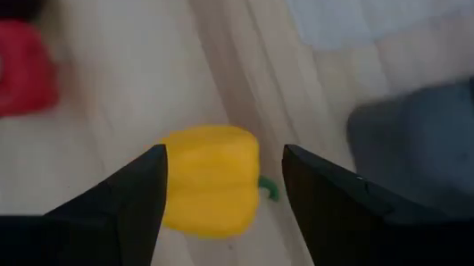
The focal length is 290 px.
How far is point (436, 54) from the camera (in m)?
0.25
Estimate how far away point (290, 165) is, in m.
0.10
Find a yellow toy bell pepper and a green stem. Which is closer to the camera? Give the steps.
Yellow toy bell pepper: at (212, 153), depth ≈ 17.7 cm
Green stem: at (266, 184), depth ≈ 24.7 cm
Depths: 17.7 < 24.7
Closer: yellow toy bell pepper
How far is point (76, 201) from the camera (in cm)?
6.5
